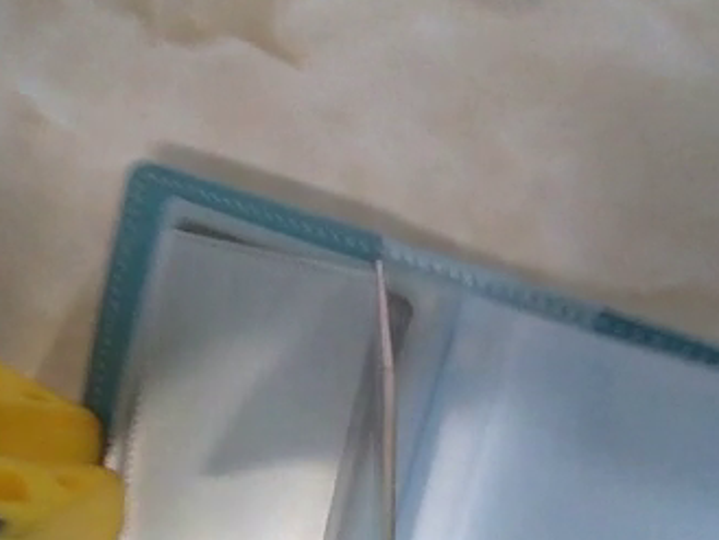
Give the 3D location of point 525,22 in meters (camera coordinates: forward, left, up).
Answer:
(0.168, -0.031, 0.046)

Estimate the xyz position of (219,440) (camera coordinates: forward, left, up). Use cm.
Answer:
(18.0, 3.0, -3.6)

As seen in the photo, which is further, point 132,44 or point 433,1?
point 132,44

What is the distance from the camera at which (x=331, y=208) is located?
17.9 cm

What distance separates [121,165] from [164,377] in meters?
0.05

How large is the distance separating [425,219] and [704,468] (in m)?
0.07

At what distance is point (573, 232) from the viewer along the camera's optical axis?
16.3 cm

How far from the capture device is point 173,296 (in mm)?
184

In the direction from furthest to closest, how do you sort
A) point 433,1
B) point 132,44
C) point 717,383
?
1. point 132,44
2. point 433,1
3. point 717,383

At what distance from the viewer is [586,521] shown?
15.7 centimetres

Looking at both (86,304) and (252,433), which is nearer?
(252,433)

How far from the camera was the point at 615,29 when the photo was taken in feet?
0.53

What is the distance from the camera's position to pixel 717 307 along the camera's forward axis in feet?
0.51

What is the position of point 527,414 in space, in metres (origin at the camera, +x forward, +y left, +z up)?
(0.162, -0.032, -0.028)

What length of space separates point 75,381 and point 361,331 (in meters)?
0.07

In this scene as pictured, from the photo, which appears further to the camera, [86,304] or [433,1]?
[86,304]

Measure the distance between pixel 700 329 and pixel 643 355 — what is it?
0.01 meters

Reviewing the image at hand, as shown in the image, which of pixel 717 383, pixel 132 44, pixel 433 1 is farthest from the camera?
pixel 132 44

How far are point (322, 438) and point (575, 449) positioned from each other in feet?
0.16

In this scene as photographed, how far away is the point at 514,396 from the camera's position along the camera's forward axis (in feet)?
0.53

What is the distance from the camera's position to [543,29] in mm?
166

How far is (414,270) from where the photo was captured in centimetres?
17.3

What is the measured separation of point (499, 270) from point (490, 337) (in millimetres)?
13
